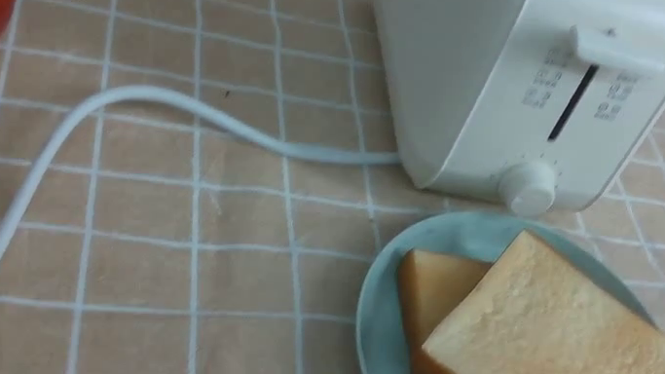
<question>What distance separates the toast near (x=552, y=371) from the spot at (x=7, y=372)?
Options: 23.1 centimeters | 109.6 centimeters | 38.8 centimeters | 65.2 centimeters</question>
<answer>23.1 centimeters</answer>
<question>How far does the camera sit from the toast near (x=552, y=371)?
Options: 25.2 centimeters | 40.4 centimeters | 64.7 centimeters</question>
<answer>40.4 centimeters</answer>
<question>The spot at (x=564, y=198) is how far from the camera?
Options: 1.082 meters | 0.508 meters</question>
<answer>0.508 meters</answer>
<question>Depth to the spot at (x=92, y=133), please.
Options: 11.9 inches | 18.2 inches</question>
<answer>18.2 inches</answer>
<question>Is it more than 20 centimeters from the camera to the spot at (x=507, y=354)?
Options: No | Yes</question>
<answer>Yes</answer>
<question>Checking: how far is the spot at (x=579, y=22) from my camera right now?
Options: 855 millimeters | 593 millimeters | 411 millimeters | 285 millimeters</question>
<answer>411 millimeters</answer>
